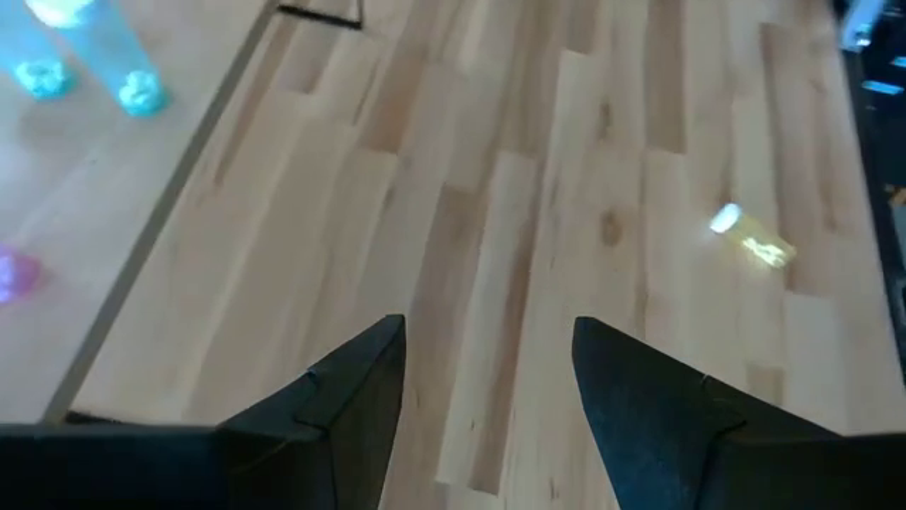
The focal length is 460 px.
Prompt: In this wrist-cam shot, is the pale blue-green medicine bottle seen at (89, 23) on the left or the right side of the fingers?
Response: Left

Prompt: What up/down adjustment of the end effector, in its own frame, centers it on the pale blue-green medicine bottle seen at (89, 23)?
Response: Up by 8.2 centimetres

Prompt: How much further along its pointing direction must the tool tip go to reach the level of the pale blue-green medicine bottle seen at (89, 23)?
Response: 10.3 centimetres

